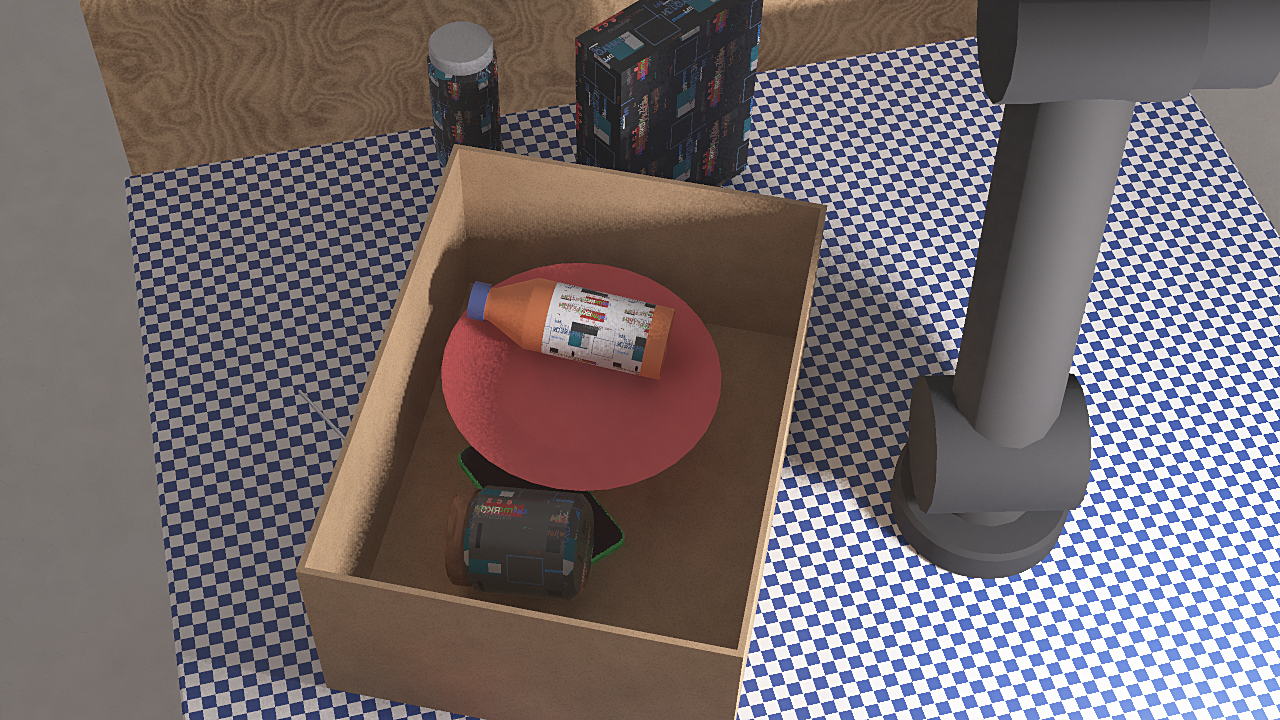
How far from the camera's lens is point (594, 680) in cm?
119.2

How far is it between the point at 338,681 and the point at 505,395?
0.25 metres

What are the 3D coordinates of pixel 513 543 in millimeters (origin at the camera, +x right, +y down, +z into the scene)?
(-92, 134, 1273)

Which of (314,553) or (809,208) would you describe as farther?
(809,208)

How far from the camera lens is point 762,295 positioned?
1456 mm

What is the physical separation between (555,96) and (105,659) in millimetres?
981

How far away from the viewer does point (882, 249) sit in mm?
1559

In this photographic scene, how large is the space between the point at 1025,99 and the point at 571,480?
1.466 feet

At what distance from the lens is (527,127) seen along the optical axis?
1641mm

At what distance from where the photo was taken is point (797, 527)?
1383mm

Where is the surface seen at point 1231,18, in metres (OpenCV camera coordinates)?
(0.369, -0.213, 1.091)

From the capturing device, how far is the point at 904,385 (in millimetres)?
1469

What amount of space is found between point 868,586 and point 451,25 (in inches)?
23.63

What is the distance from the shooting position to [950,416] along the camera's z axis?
1.28 m

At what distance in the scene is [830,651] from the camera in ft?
4.32

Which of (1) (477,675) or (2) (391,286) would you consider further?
(2) (391,286)

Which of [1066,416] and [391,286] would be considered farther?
[391,286]
